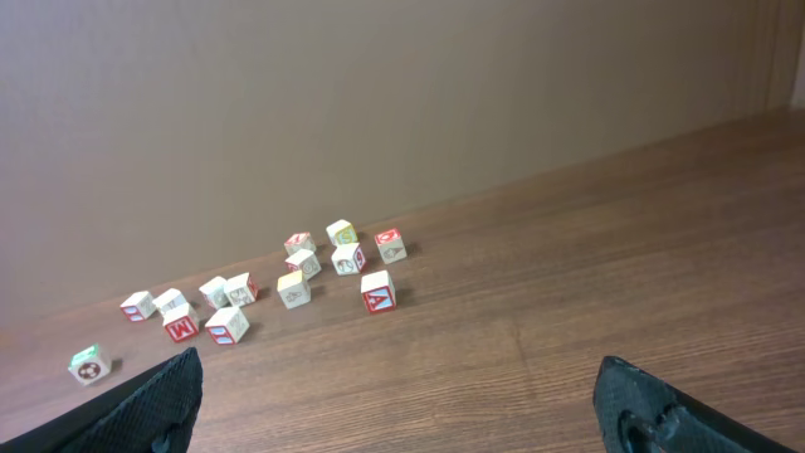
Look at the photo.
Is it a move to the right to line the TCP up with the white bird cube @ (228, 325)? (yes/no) no
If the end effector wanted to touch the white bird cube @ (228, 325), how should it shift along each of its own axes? 19.1 cm left, 21.6 cm down, 29.0 cm forward
